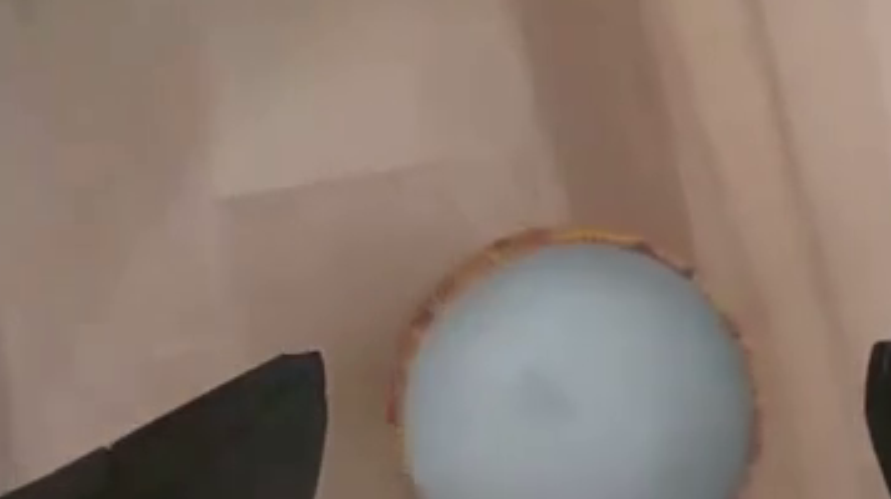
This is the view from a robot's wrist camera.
Query: Starting from the current fingertip position, how should the arm move in the gripper frame to reach the white tealight?
Result: 0.2 centimeters left / 1.5 centimeters down / 1.7 centimeters forward
